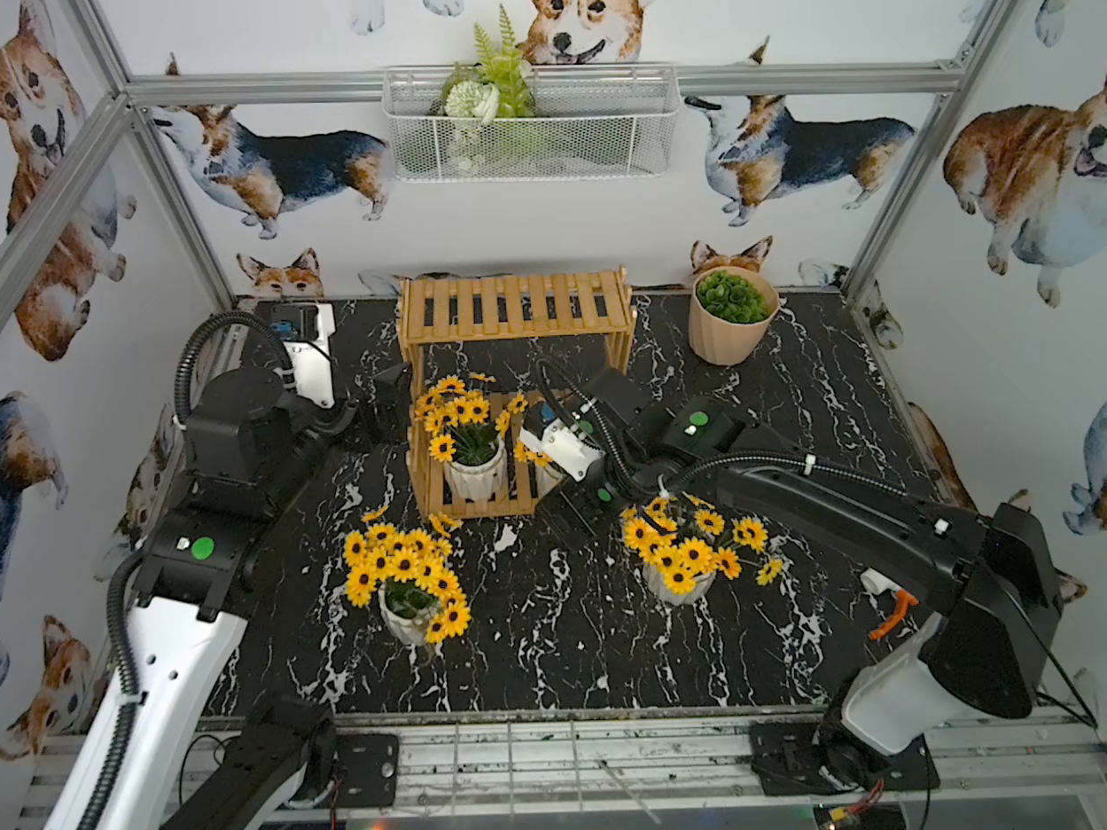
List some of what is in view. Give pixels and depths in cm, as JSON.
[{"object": "green fern white flower", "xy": [497, 85], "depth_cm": 83.5}, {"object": "white wire mesh basket", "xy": [609, 121], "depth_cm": 86.0}]
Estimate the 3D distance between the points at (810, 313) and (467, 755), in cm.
92.6
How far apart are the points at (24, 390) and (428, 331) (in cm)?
45.2
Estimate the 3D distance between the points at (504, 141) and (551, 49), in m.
0.17
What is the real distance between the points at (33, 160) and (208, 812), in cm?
71.4
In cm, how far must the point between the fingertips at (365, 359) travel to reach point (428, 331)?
14.9
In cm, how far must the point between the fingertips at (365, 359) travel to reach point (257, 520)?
22.2
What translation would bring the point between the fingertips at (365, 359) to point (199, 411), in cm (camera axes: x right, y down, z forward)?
-6.9, 3.5, -21.2
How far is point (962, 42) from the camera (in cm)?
92.9
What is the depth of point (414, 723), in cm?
80.8
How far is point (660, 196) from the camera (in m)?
1.12
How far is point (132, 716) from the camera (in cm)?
40.9
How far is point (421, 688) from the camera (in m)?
0.81
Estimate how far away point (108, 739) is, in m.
0.40
